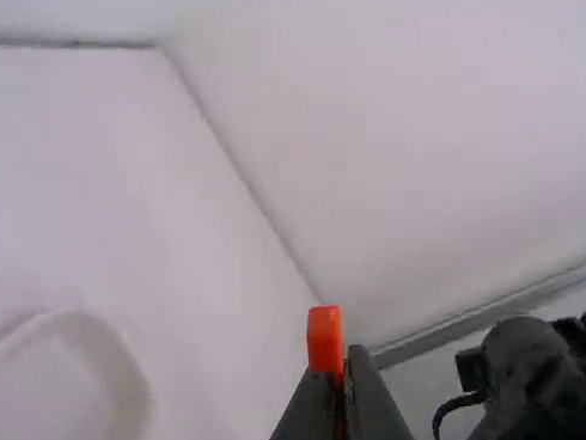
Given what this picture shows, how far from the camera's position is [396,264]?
96.2 cm

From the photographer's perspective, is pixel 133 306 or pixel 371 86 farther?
pixel 371 86

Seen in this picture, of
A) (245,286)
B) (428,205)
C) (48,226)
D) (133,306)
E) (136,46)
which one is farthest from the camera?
(428,205)

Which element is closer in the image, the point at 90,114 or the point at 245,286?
the point at 90,114

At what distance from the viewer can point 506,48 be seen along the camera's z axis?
2.607ft

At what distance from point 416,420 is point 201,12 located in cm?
91.8

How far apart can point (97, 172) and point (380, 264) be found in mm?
586

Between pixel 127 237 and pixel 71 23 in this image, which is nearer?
pixel 127 237

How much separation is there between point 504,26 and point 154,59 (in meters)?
0.632

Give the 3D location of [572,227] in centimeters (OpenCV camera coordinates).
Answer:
(54.8, 1.6, 86.6)

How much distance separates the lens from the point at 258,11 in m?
0.865

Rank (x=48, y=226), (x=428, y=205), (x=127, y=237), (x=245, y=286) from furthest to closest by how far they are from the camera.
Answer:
(x=428, y=205) → (x=245, y=286) → (x=127, y=237) → (x=48, y=226)

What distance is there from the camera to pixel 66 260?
0.493 meters

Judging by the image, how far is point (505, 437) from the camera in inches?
7.42

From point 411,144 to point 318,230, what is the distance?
260mm

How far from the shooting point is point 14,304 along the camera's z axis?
16.75 inches

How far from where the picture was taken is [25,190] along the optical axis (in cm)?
48.8

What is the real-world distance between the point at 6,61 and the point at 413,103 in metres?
0.632

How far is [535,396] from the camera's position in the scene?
183mm

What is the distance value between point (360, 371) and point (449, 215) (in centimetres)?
88.4

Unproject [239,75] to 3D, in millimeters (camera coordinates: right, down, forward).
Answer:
(-102, -280, 911)

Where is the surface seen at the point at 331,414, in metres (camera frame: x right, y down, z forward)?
(0.006, 0.028, 0.069)

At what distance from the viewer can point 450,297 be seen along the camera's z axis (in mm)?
960
